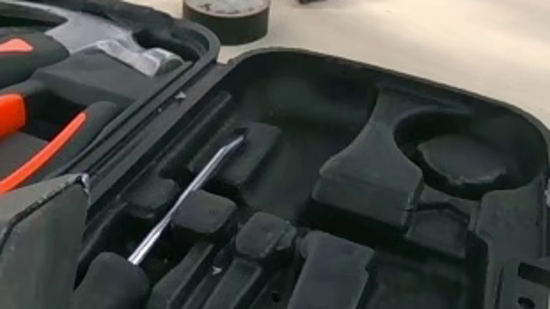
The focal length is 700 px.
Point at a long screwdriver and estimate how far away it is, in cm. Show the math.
Location: (110, 295)
Edges: (90, 267), (144, 301)
Size in the image = sqrt((144 - 90)**2 + (301 - 267)**2) = 64 px
Actual size ~ 1.8 cm
Depth = focal length * actual size / size in the image = 700 * 1.8 / 64 = 19.7 cm
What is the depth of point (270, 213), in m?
0.23
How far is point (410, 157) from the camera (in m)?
0.28
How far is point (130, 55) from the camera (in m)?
0.32
